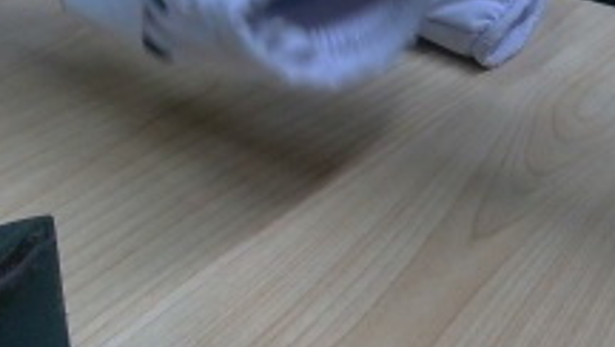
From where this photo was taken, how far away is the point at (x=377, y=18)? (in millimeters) Close to 181 mm.
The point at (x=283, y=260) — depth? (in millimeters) Maybe 182 mm.
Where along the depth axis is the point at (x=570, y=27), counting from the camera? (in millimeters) Estimated at 339 mm.
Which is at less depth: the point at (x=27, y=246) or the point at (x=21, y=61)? The point at (x=27, y=246).
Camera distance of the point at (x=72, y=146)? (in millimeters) Depth: 226 mm.
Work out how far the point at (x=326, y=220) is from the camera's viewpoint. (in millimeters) Roughly 198 mm.
